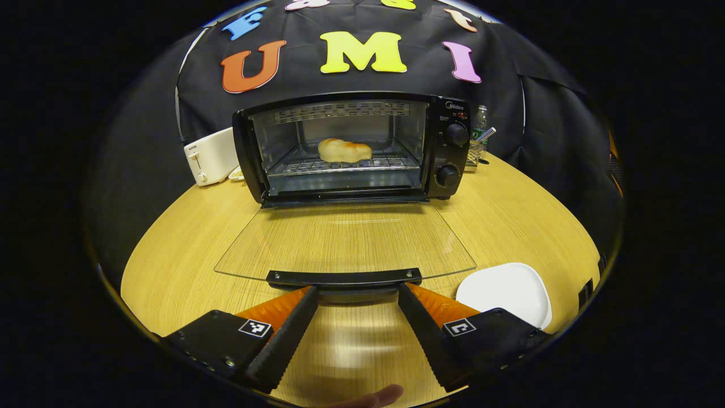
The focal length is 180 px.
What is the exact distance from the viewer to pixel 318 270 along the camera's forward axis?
0.609 feet

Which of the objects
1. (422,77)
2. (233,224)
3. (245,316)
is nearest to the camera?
(245,316)

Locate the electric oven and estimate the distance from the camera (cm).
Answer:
(350, 147), 26.0 cm

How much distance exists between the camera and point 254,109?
0.571 ft

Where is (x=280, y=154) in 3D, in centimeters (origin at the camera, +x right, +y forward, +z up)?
(-14.8, 30.0, 11.4)

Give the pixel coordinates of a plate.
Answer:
(504,292)

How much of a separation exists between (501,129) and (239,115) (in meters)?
0.977

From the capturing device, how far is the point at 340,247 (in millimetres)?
216

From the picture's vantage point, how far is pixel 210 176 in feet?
1.231

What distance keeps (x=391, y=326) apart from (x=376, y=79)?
768 mm

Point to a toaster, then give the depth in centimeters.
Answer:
(210, 155), 34.4 centimeters

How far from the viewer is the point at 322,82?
0.500 meters

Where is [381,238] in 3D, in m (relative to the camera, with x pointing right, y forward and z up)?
(0.027, 0.226, -0.044)

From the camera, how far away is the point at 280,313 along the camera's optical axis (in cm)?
8.6

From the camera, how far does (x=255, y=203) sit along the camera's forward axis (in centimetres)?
30.9

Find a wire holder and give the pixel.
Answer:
[474, 151]

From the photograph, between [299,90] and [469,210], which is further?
[299,90]

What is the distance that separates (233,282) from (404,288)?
0.630ft

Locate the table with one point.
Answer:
(182, 238)

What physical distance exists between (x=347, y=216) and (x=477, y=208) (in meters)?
0.224

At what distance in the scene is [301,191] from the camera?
27.3cm

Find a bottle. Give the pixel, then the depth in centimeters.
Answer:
[481, 118], 39.9 centimeters

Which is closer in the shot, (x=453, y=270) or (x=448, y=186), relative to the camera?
(x=453, y=270)
